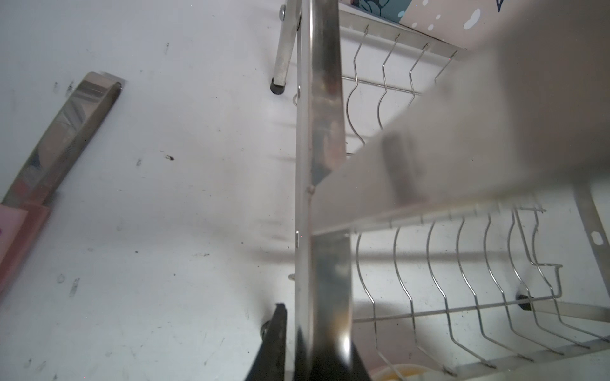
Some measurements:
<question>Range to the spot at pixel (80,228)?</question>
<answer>approximately 166 millimeters</answer>
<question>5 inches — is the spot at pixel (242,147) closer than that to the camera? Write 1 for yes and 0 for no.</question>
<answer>0</answer>
